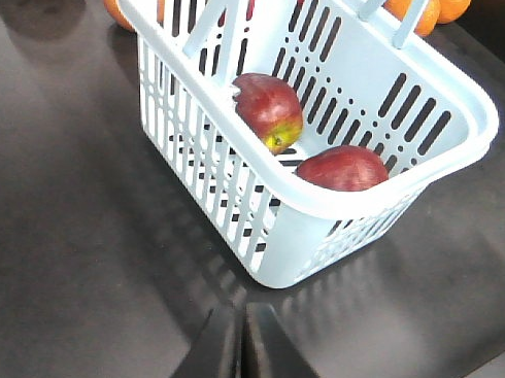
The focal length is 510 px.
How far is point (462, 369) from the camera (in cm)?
40.4
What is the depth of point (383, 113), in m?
0.452
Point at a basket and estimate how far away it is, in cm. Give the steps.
Pixel: (374, 88)
Opposite edges: (164, 158), (411, 30)
Size in the image = sqrt((411 - 164)**2 + (158 - 30)**2) = 278 px
Actual size ~ 22.6 cm
Distance from the camera = focal length * actual size / size in the image = 510 * 22.6 / 278 = 41.5 cm
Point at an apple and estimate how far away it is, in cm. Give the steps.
Pixel: (267, 101)
Opposite edges: (241, 74), (297, 137)
Size in the image = sqrt((297 - 241)**2 + (137 - 74)**2) = 84 px
Actual size ~ 8.0 cm
Distance from the camera = focal length * actual size / size in the image = 510 * 8.0 / 84 = 48.6 cm
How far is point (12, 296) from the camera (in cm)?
38.9
